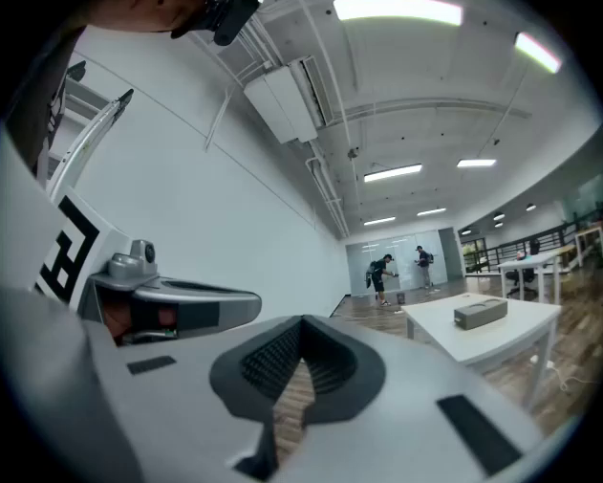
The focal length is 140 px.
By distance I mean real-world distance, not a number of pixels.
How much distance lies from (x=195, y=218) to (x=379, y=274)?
4158 mm

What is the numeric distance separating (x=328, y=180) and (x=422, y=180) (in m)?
3.702

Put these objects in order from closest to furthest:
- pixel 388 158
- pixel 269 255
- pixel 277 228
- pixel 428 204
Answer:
pixel 269 255, pixel 277 228, pixel 388 158, pixel 428 204

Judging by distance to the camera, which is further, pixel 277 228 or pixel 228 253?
pixel 277 228

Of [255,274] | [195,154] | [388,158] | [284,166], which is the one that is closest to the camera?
[195,154]

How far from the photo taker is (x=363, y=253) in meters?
5.826

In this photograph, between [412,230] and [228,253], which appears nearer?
[228,253]

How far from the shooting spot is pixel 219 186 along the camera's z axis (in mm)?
1017

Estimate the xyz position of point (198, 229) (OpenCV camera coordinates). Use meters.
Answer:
(-0.662, -0.083, 0.816)

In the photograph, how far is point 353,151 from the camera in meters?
1.929

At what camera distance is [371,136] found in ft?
7.776

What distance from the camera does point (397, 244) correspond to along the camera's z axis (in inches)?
207.94

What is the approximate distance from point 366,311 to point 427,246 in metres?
4.038

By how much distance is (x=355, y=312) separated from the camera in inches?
133.30

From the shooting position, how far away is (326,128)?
2048 millimetres

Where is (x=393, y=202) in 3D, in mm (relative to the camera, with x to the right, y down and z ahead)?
(3595, -1561, 5017)

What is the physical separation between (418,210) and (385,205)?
1651 mm

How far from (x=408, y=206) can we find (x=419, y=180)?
1822 millimetres

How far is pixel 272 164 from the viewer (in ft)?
6.145

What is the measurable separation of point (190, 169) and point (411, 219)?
688.9 centimetres

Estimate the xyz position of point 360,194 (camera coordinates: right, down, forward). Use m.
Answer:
(2.007, -1.601, 4.585)

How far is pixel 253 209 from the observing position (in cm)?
137.7

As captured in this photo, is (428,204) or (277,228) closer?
(277,228)
